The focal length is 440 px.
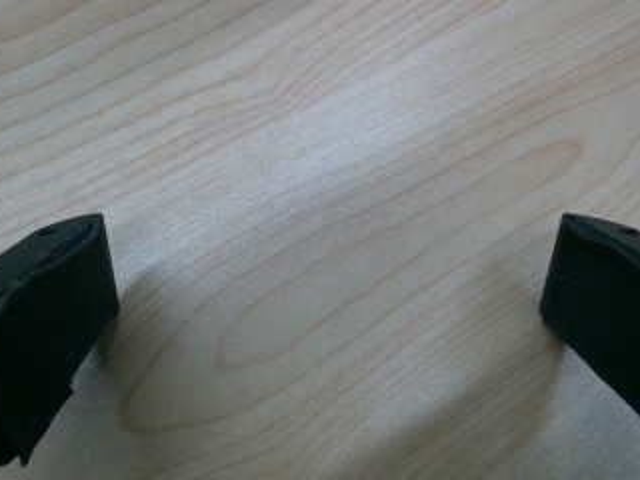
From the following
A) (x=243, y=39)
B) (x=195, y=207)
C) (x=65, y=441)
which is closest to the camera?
(x=65, y=441)

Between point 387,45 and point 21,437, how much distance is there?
0.12m

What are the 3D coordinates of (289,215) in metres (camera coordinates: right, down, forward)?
(-0.008, -0.006, 0.105)

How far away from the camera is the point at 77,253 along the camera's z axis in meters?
0.07

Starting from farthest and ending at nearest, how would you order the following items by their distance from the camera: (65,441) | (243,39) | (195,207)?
1. (243,39)
2. (195,207)
3. (65,441)

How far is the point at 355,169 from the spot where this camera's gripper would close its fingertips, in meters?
0.02

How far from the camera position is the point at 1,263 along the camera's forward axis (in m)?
0.07

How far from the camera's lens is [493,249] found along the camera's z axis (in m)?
0.10

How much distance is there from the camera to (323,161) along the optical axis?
0.11m

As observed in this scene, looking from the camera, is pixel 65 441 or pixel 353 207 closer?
pixel 65 441

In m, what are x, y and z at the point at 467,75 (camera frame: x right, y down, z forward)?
(0.042, -0.047, 0.125)

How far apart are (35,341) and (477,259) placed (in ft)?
0.29

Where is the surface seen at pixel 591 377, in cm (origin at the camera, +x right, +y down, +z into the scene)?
(5.8, 2.9, 9.5)

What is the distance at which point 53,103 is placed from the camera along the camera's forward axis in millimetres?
113

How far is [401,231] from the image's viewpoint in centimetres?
10.6

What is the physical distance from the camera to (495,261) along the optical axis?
10.4 centimetres

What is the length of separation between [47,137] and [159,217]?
0.04m

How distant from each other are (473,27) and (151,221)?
0.358 feet

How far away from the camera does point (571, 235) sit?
0.08 m

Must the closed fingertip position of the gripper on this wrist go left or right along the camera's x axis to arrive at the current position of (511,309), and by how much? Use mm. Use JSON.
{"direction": "right", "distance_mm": 44}

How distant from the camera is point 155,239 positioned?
0.10 metres

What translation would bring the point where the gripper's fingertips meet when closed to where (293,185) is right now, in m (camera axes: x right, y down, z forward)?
(-0.006, -0.009, 0.001)

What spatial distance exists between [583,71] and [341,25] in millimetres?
71

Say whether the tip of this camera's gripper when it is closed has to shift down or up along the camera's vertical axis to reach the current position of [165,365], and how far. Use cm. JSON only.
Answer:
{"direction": "down", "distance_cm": 3.1}

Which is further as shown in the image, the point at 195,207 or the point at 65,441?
the point at 195,207

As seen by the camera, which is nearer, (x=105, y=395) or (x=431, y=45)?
(x=105, y=395)
